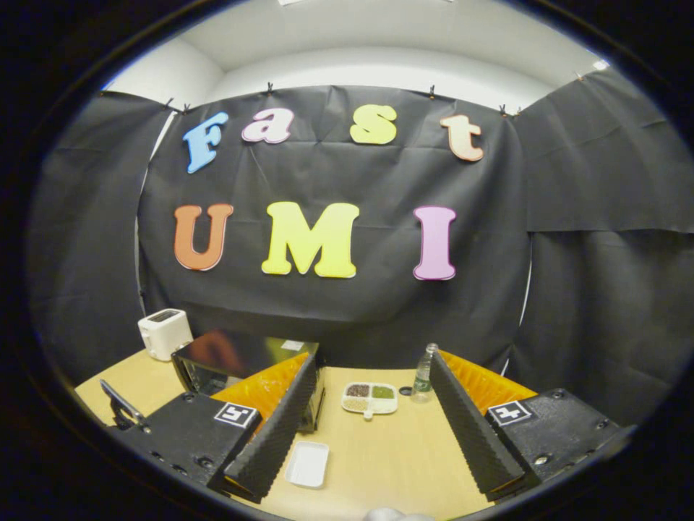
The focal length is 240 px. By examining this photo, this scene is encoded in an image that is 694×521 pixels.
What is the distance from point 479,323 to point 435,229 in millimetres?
462

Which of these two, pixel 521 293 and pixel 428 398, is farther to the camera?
pixel 521 293

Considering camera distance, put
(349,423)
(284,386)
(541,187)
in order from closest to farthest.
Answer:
1. (284,386)
2. (349,423)
3. (541,187)

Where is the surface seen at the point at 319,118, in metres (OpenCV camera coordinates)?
(-0.132, -0.672, 0.796)

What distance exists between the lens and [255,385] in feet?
0.33

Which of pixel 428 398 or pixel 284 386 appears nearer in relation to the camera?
pixel 284 386

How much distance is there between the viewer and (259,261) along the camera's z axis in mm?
814

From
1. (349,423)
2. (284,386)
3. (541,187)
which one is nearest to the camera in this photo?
(284,386)

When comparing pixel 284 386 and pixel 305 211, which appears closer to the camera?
pixel 284 386

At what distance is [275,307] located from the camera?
81.7 centimetres

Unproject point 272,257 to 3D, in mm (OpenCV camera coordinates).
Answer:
(-274, -14, 819)

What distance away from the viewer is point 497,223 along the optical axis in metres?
0.77

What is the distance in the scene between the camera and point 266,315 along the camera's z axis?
2.636 ft

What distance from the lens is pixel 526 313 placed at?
723mm

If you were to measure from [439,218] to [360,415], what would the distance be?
770 millimetres

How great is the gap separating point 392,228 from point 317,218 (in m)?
0.27

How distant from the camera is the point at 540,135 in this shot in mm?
584

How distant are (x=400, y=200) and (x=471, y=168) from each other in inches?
13.77

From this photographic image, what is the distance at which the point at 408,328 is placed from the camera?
0.80 m

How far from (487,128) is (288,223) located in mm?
1001

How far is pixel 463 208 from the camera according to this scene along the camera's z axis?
0.76 m

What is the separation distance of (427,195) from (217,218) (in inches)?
31.86

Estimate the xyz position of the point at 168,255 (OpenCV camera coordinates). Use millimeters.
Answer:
(-790, -32, 796)
